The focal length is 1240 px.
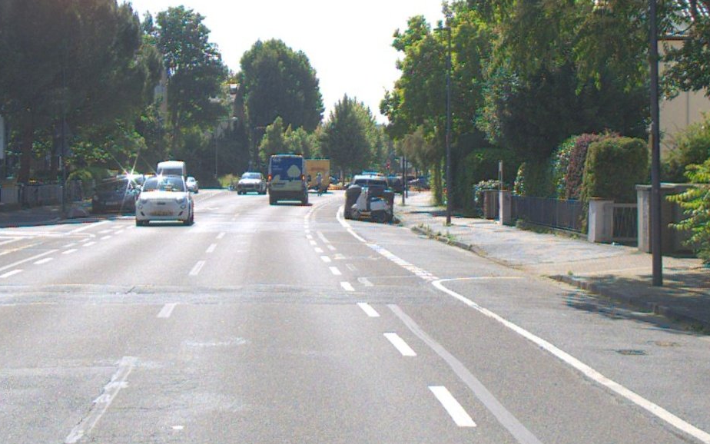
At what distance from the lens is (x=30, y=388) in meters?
8.48

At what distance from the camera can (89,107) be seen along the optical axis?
55.8 m

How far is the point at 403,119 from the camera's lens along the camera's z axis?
57372 millimetres

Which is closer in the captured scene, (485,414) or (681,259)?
(485,414)

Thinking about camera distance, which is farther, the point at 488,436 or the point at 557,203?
the point at 557,203

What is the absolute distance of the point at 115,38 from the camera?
171ft

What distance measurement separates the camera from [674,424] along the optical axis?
777cm

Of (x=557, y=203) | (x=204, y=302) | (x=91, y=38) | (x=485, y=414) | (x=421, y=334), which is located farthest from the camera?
(x=91, y=38)

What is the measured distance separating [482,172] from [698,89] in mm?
30673

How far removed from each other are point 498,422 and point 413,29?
4621 centimetres

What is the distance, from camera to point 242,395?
8.28m

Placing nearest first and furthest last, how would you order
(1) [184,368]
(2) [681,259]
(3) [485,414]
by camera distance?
(3) [485,414] < (1) [184,368] < (2) [681,259]

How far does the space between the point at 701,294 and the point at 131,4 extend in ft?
152

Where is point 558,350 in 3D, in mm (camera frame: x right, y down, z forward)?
(1779, 1073, 11086)

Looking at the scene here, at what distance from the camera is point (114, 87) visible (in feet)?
183

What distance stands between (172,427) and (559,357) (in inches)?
173

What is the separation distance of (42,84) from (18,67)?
1785mm

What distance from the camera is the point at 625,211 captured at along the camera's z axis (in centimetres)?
2892

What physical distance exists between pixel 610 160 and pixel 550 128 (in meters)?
8.45

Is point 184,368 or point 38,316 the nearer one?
point 184,368

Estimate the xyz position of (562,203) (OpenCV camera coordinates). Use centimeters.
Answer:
(537, -47, 3258)

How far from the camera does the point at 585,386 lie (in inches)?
365

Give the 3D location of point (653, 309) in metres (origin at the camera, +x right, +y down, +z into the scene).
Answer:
(3.64, 1.01, 15.47)
